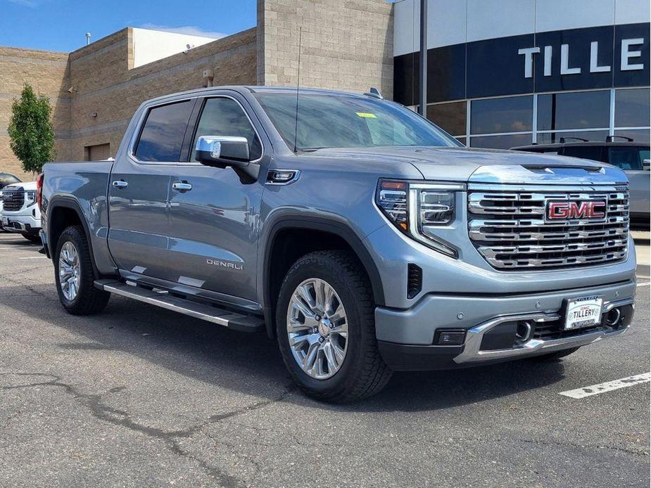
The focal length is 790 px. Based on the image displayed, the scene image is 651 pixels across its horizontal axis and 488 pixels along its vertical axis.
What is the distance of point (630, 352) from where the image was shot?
242 inches

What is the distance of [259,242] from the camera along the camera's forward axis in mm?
5070

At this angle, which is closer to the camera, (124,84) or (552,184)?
(552,184)

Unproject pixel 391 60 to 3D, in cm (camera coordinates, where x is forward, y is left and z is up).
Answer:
(2673, -224, 624)

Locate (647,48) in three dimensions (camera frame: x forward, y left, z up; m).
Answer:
(21.44, -8.77, 5.33)

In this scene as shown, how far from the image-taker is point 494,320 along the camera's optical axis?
419cm

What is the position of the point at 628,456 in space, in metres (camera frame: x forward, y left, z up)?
(3.85, -1.48, -1.04)

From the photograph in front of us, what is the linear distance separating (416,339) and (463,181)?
0.89m

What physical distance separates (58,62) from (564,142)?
104 ft

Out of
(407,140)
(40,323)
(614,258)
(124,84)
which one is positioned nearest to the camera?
(614,258)

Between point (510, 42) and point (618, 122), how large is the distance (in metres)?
3.89

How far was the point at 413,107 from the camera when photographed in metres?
26.1

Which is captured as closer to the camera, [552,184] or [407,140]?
[552,184]

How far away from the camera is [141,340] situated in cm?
647

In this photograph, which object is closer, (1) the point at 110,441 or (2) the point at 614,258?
(1) the point at 110,441

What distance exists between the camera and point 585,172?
466 cm

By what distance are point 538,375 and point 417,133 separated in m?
1.99

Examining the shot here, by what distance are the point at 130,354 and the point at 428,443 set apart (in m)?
2.83

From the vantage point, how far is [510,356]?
432 centimetres

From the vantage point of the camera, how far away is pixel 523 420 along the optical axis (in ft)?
14.4

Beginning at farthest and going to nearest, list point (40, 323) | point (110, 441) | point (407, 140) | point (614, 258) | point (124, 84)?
point (124, 84)
point (40, 323)
point (407, 140)
point (614, 258)
point (110, 441)

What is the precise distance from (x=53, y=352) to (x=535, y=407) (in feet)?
11.7

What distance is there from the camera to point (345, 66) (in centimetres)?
2603
